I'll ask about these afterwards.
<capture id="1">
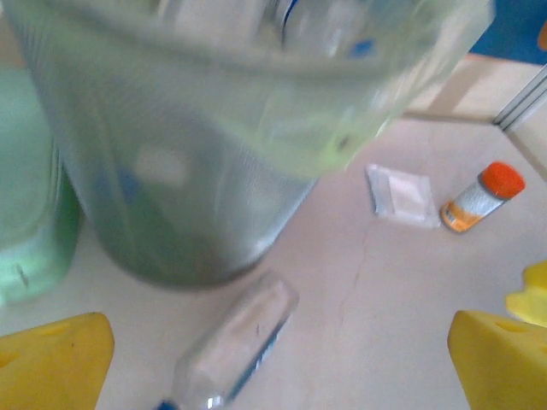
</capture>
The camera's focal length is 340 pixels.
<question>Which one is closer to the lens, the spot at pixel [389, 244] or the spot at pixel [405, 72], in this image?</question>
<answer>the spot at pixel [405, 72]</answer>
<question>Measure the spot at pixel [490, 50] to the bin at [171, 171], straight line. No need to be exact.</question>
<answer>27 inches</answer>
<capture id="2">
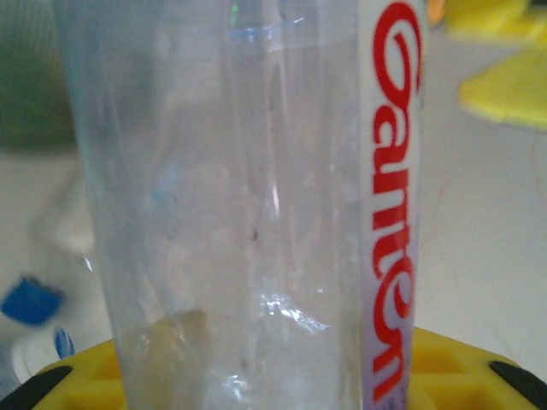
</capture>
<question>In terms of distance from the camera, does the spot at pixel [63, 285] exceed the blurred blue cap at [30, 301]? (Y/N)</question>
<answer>Y</answer>
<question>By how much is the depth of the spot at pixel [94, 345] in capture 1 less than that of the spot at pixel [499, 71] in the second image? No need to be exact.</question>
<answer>5 inches</answer>
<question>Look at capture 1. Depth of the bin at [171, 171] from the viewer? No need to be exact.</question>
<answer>8 inches</answer>
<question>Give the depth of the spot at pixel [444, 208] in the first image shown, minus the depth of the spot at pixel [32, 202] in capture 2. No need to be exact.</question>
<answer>10 inches</answer>
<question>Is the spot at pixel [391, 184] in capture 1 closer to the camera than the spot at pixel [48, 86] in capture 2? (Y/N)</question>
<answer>N</answer>
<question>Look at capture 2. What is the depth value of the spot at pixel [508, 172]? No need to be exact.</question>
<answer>13 inches</answer>
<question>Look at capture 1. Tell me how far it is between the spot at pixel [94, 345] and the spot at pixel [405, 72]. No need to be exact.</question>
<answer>6 inches</answer>
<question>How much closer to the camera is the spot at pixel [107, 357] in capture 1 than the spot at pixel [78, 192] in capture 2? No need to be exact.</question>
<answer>7 inches</answer>
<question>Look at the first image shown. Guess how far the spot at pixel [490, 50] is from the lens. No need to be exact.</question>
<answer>25 inches</answer>
